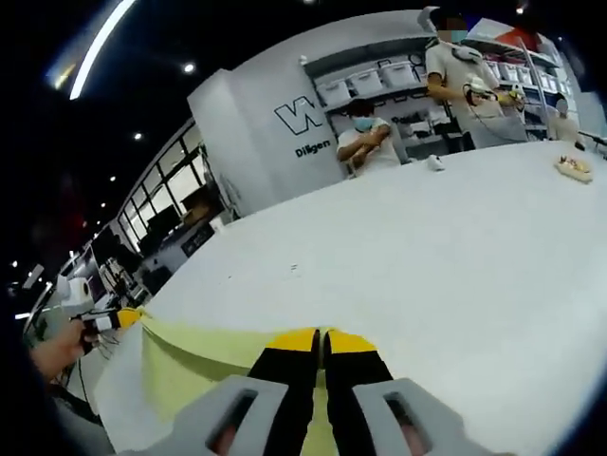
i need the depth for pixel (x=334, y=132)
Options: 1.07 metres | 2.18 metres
2.18 metres
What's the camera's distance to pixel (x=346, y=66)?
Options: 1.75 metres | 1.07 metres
1.75 metres
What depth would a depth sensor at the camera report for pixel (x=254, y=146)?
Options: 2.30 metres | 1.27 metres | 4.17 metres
2.30 metres
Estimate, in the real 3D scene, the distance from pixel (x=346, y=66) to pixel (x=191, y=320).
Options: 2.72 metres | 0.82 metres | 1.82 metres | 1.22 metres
2.72 metres
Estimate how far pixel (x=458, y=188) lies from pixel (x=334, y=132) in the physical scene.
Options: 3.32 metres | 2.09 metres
2.09 metres
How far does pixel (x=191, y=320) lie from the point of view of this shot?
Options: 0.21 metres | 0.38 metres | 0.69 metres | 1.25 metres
0.38 metres
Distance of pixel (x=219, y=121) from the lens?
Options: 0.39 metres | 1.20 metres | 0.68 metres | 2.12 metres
2.12 metres
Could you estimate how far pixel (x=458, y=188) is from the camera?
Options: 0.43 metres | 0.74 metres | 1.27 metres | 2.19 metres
0.43 metres
